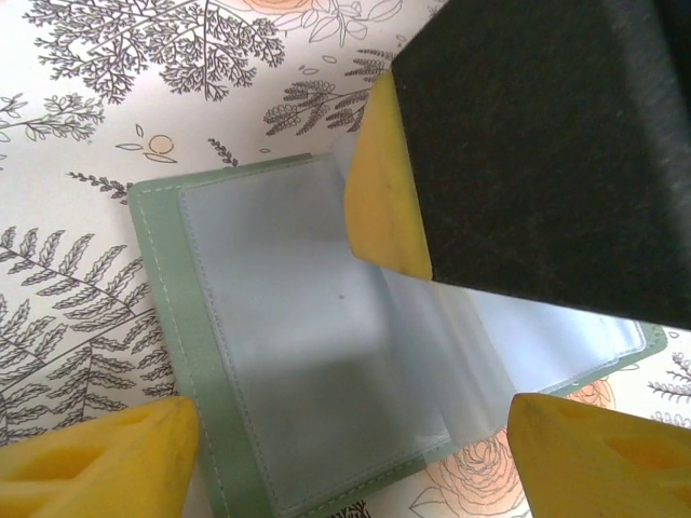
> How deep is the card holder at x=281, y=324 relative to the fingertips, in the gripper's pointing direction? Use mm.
about 34 mm
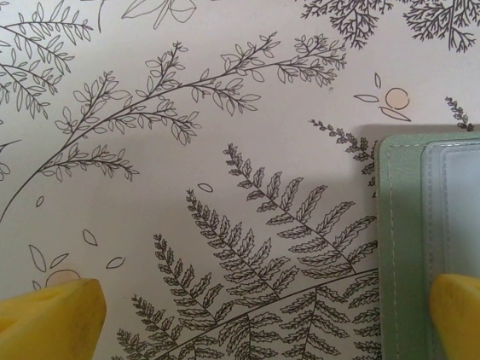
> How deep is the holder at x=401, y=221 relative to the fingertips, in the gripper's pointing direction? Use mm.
about 13 mm
